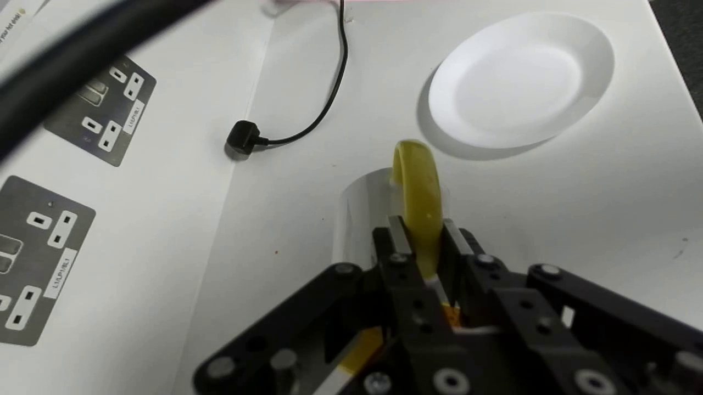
Question: Estimate how far from the lens the point at (238, 112) is. Use a full sentence.
Answer: The range from the camera to the point at (238, 112) is 25.9 inches.

Question: What's the depth to the point at (567, 212)? Use a full sentence.
Answer: From the viewpoint of this photo, the point at (567, 212) is 13.5 inches away.

Question: From this vantage point, how far off is the point at (288, 352)? Use a full sentence.
Answer: The point at (288, 352) lies at roughly 3.5 inches from the camera.

Question: Between the point at (578, 239) and the point at (51, 183), which is further from where the shot was taken? Use a full sentence.
Answer: Between the point at (51, 183) and the point at (578, 239), the more distant from the lens is the point at (51, 183).

Question: Straight-line distance, the point at (578, 239) to the point at (288, 352)? Use a full sentence.
Answer: In the real scene, the point at (578, 239) and the point at (288, 352) are separated by 12.8 inches, point to point.

Question: Depth of the point at (346, 274) from the viewer? Use a full sentence.
Answer: The camera is separated from the point at (346, 274) by 4.6 inches.

Question: Estimate the camera's range to the point at (501, 375). Use a full sentence.
Answer: The camera's distance to the point at (501, 375) comes out to 3.3 inches.

Question: For the log: distance between the point at (567, 212) and the point at (346, 274)? Use a full sentence.
Answer: The point at (346, 274) lies at a distance from the point at (567, 212) of about 11.9 inches.

